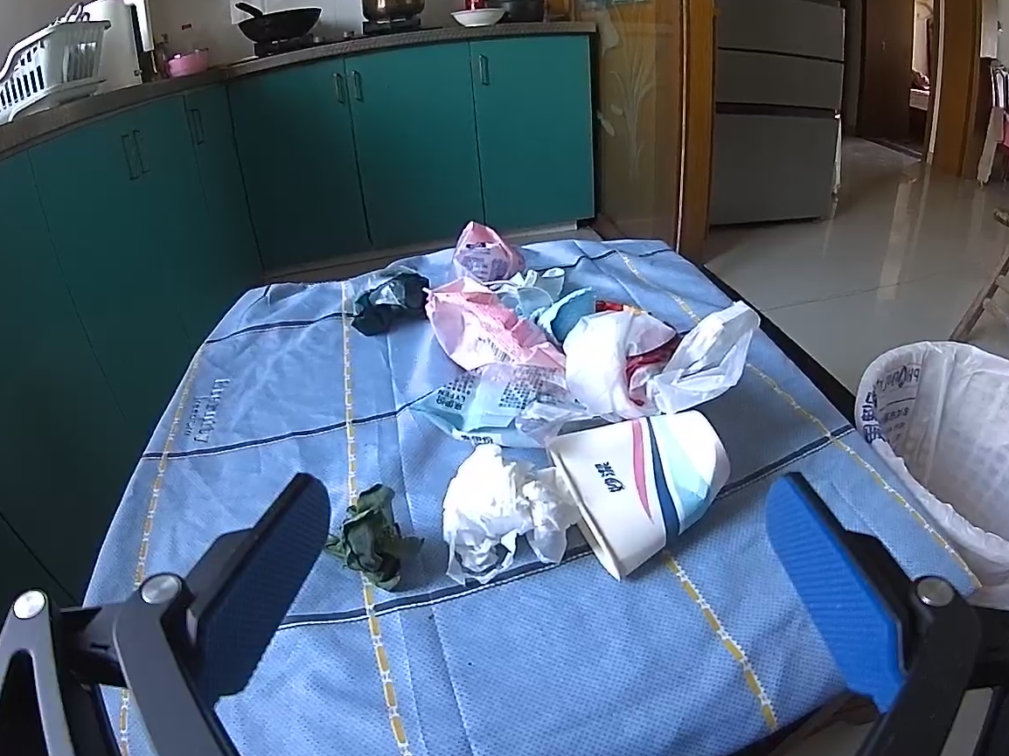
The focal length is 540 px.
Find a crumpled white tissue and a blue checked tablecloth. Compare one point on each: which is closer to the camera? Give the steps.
Crumpled white tissue: pixel (494, 514), depth ≈ 25.4 cm
Blue checked tablecloth: pixel (481, 710), depth ≈ 19.2 cm
Compare the depths: 19.2 < 25.4
Closer to the camera: blue checked tablecloth
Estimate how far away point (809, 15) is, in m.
1.616
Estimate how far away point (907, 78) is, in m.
3.888
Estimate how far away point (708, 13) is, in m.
1.300
